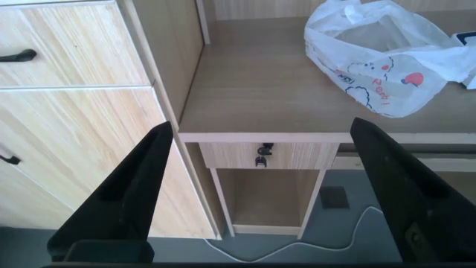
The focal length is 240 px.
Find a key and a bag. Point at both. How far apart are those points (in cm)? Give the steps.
Key: at (262, 152), depth ~ 48.1 cm
Bag: at (387, 56), depth ~ 38.5 cm
Gap in the image plane ~ 24.9 cm
Depth gap = 48.1 - 38.5 = 9.6 cm
Distance = sqrt(gap in the image plane**2 + depth gap**2) = sqrt(24.9**2 + 9.6**2) = 26.7 cm
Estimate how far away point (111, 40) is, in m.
0.32
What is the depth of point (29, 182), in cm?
63.8
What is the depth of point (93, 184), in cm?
63.1
